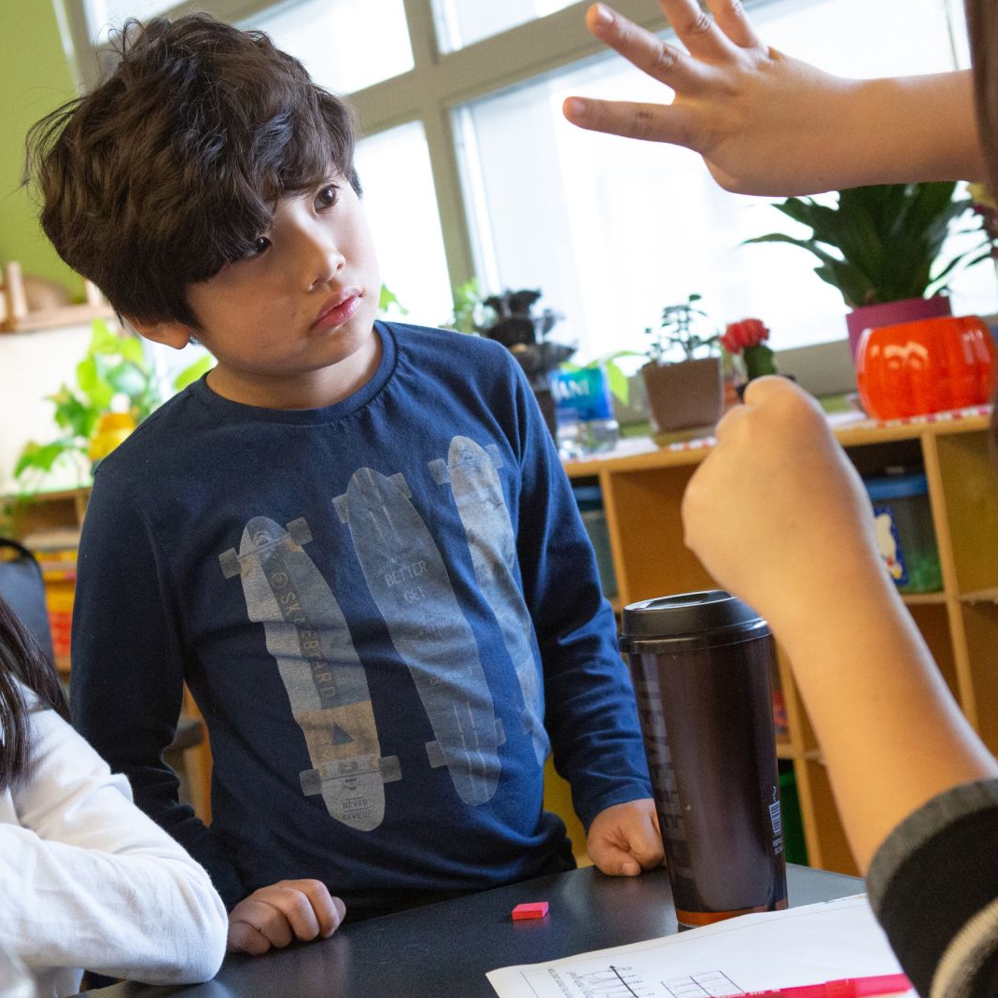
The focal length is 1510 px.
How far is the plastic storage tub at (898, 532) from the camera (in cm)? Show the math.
Edge pixels: (894, 473), (915, 592)
Real size ≈ 17.5 cm
Apparent size = √((915 - 894)² + (592 - 473)²) = 121 px
Distance from the camera = focal length · real size / apparent size = 1510 · 17.5 / 121 = 218.4 cm
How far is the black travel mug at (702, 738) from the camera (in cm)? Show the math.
Edge pixels: (685, 592), (752, 913)
Real size ≈ 19.2 cm
Apparent size = √((752 - 685)² + (913 - 592)²) = 328 px
Distance from the camera = focal length · real size / apparent size = 1510 · 19.2 / 328 = 88.4 cm
